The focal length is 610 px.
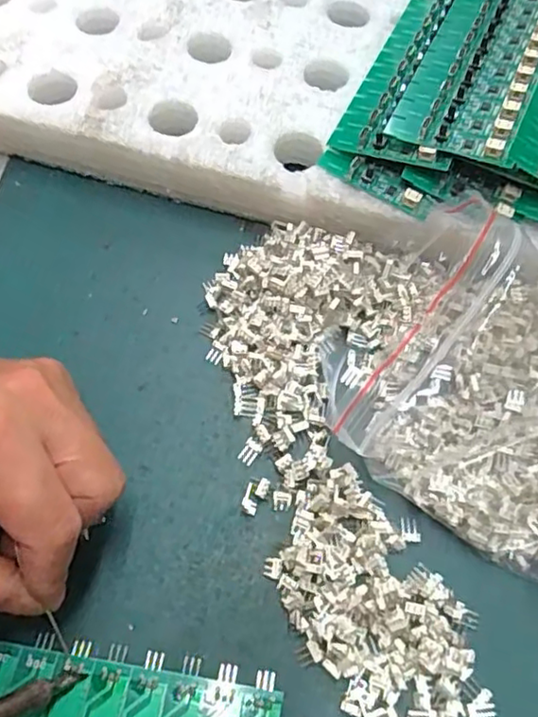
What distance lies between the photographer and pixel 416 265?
312 mm

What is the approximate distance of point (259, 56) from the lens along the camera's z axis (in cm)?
34.3

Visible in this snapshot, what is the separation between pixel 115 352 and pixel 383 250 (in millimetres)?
146

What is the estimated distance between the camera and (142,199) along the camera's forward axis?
338 mm

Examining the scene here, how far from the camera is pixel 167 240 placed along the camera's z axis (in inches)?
12.74

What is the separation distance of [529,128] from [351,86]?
0.101m

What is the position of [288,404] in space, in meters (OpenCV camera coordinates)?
(0.009, 0.020, 0.283)

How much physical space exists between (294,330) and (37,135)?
0.570 ft

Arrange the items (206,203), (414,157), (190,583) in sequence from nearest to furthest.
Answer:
(190,583) < (414,157) < (206,203)

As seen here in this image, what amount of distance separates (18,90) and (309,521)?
0.269 metres

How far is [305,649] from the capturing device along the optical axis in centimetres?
24.5

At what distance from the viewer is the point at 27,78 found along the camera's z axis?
326mm

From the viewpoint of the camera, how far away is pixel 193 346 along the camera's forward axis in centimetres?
29.9

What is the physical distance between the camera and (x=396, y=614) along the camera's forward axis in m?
0.243

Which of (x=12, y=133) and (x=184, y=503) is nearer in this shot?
(x=184, y=503)

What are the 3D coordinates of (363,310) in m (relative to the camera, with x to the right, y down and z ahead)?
(0.046, -0.025, 0.301)

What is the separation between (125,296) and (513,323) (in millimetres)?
191

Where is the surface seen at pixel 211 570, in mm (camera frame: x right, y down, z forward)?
(-24, 85, 257)

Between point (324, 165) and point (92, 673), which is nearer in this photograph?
point (92, 673)

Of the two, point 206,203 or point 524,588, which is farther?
point 206,203

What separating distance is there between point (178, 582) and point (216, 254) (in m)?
0.159

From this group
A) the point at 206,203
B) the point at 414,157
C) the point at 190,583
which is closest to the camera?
the point at 190,583

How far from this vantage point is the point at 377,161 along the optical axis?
302 millimetres
